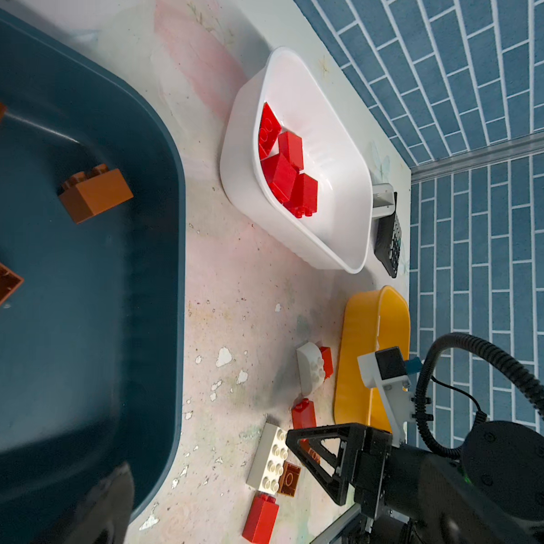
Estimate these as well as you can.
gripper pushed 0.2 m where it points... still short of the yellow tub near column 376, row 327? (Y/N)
Y
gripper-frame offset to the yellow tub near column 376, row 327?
Right: 16 cm, down: 16 cm, forward: 33 cm
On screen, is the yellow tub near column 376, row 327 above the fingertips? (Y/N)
Y
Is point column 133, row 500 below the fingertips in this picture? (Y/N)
Y
